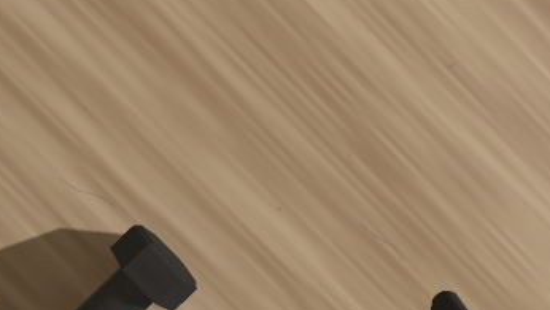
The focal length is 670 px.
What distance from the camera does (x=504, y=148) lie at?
178 millimetres

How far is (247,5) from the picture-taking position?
170 mm

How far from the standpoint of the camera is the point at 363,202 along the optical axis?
173mm

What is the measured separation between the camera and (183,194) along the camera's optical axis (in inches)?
6.59

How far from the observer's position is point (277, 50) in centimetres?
17.1

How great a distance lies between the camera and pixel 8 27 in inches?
6.40

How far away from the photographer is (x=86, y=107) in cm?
16.5

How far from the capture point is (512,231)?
0.178m

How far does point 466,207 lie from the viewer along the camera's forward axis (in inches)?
6.96

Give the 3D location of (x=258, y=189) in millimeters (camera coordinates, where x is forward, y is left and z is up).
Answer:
(170, 4, -9)
